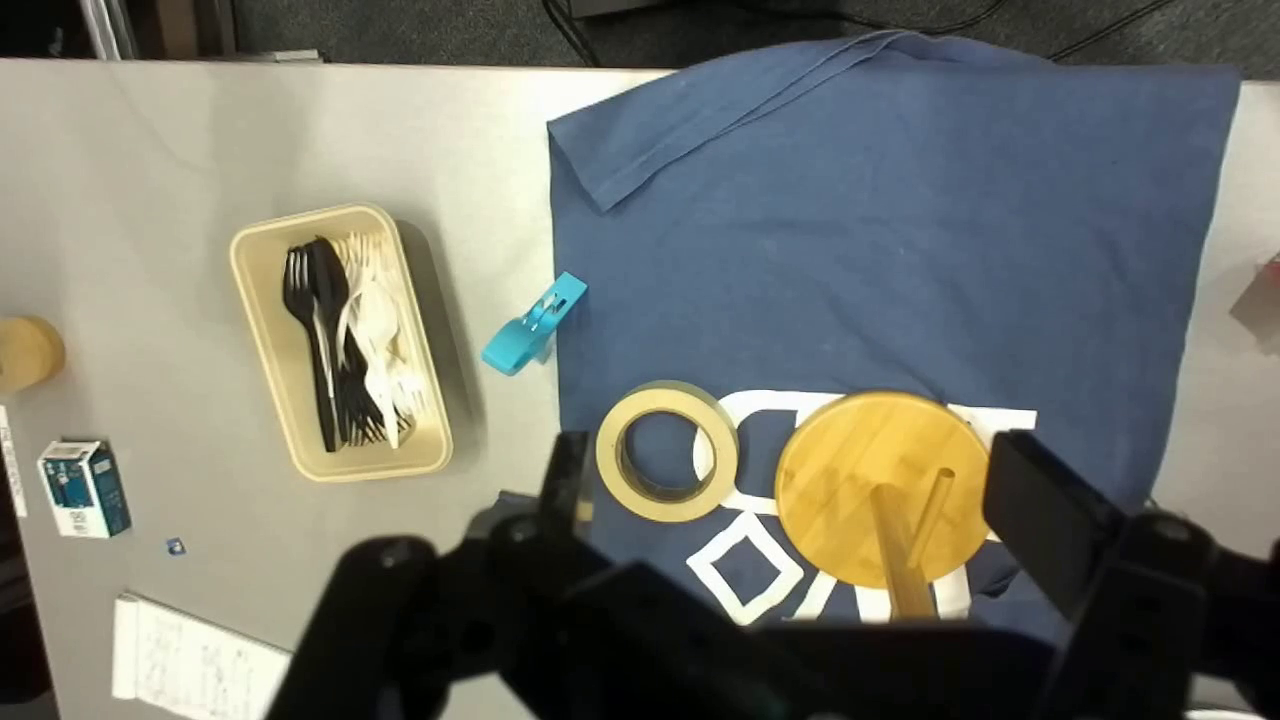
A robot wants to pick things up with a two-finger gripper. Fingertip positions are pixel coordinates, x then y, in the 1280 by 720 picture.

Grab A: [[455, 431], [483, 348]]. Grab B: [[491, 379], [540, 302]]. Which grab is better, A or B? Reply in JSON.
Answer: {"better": "B", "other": "finger_hits_object"}

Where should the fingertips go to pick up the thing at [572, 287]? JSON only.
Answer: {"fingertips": [[484, 320], [553, 354]]}

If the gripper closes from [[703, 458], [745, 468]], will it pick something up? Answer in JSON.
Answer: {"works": true}

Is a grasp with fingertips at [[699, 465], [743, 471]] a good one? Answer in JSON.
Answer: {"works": true}

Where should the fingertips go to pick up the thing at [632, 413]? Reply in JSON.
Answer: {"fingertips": [[699, 459], [746, 481]]}

